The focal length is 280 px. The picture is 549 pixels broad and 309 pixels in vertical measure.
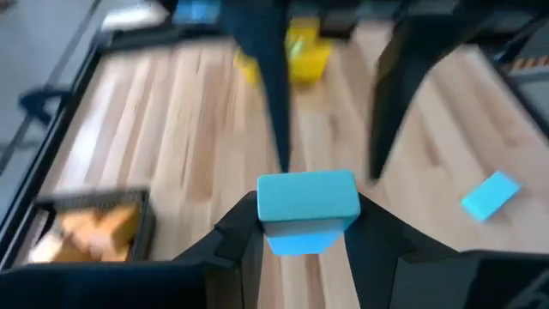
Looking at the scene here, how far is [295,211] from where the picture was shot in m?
0.078

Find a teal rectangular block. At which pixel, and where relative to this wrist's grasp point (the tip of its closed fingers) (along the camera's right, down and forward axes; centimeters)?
[308,209], offset (-0.1, -0.5, -3.1)

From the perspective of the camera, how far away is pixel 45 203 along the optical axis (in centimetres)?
35.2

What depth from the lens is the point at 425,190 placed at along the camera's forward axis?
348 millimetres

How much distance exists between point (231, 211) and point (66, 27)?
11.804 ft

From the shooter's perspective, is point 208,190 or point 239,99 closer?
point 208,190

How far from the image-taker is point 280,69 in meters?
0.124

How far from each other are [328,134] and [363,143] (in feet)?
0.169

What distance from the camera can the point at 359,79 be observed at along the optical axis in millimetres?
473

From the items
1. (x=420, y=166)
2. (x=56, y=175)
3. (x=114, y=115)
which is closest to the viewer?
(x=420, y=166)

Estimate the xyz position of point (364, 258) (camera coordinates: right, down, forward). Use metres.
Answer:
(0.025, 0.029, 0.080)

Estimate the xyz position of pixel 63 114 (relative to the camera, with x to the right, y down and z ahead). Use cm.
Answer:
(-38.7, -7.8, 50.0)

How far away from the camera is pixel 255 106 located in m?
0.468

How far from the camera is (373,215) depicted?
0.081 meters

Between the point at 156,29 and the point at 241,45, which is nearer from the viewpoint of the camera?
the point at 241,45

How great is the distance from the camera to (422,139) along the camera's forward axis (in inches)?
15.35

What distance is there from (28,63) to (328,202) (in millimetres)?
3340

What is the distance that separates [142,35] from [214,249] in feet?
2.246
